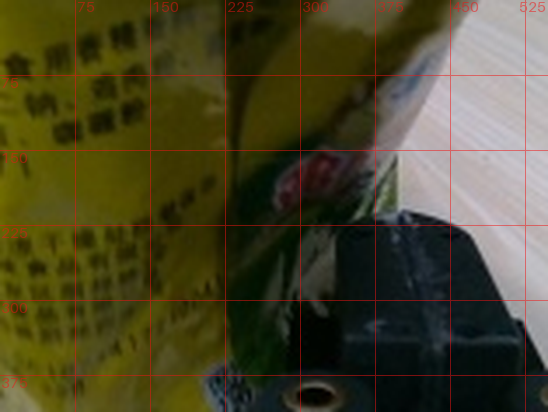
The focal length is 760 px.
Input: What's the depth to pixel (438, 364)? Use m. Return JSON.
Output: {"estimate_m": 0.075}
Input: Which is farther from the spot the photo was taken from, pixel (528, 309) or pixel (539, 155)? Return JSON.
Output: {"estimate": "pixel (539, 155)"}
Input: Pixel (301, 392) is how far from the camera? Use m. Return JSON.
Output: {"estimate_m": 0.072}
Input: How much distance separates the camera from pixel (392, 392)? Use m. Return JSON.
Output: {"estimate_m": 0.077}
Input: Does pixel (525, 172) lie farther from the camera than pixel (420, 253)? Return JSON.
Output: {"estimate": true}
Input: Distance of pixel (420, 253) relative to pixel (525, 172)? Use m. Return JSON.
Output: {"estimate_m": 0.247}
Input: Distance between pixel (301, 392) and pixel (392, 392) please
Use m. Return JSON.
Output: {"estimate_m": 0.011}
